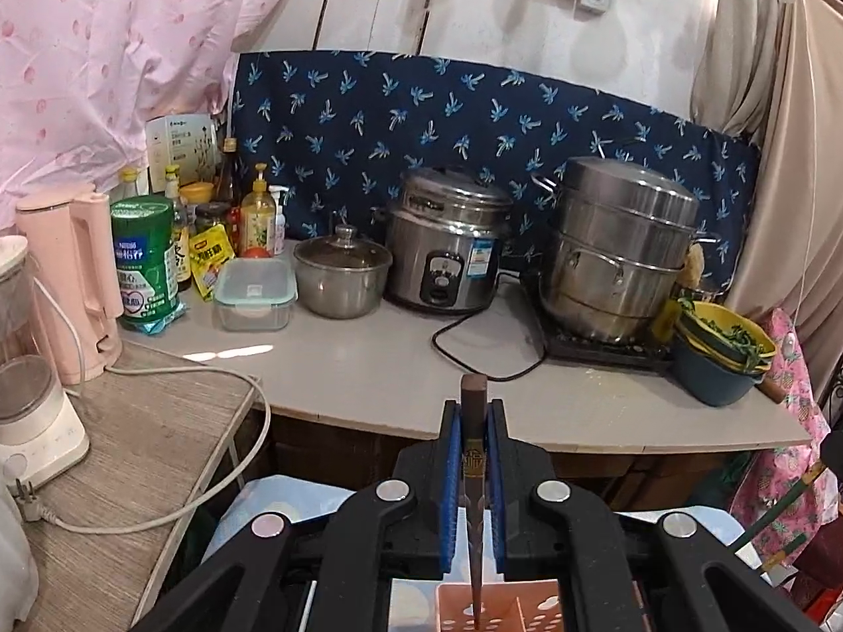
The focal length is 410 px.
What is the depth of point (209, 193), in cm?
74.9
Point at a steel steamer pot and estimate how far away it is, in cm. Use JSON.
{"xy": [621, 226], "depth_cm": 65.3}
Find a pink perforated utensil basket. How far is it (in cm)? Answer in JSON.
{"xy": [522, 627], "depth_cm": 22.1}
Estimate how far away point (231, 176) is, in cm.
76.8
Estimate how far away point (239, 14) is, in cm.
62.7
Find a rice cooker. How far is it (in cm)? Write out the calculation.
Position in the image: (448, 226)
Edges: (387, 232), (501, 249)
Apparent size = sqrt((501 - 387)^2 + (249 - 232)^2) = 115 px
Actual size ≈ 22.5 cm
Distance = focal length * actual size / apparent size = 410 * 22.5 / 115 = 80.2 cm
